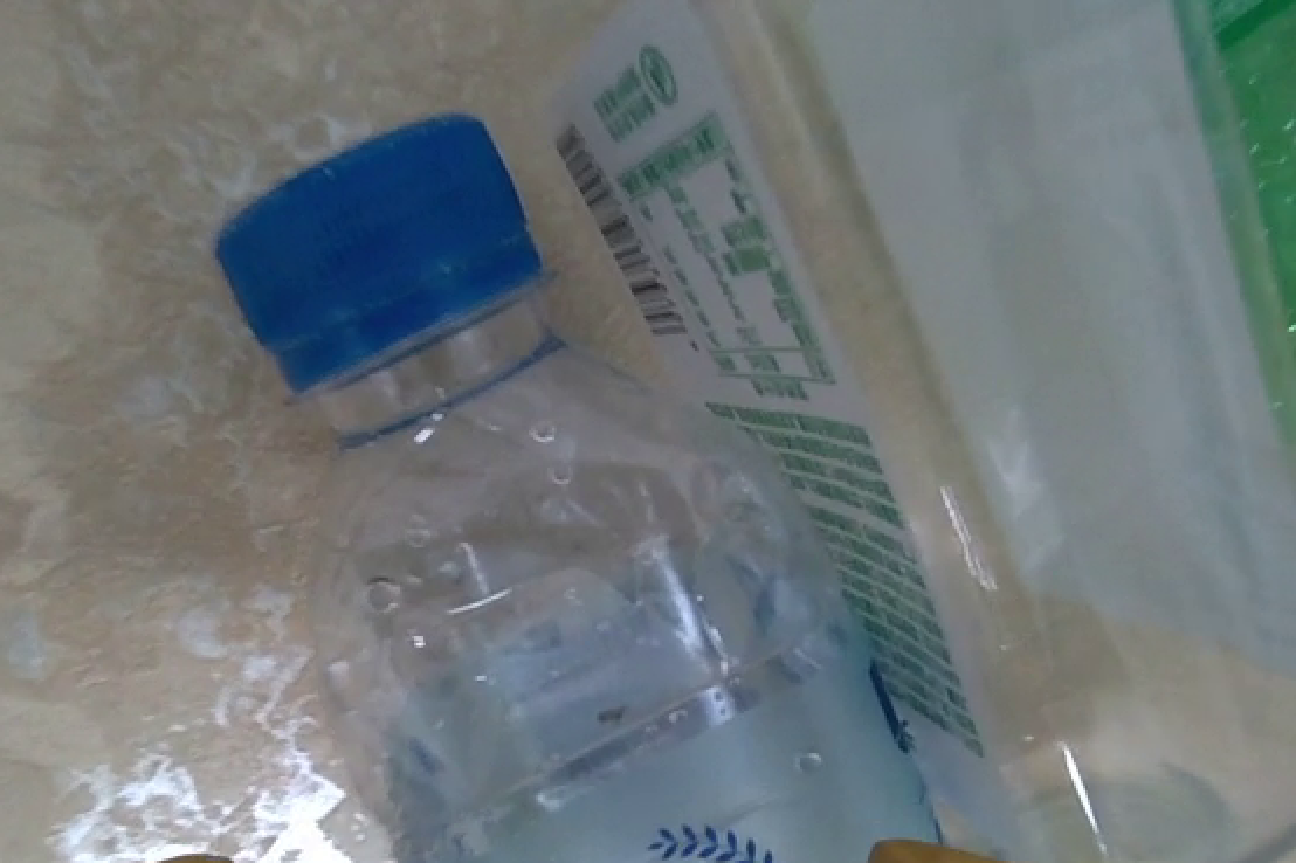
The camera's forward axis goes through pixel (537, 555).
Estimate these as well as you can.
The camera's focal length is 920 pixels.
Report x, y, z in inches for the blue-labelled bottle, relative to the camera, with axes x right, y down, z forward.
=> (0.3, 0.7, 3.6)
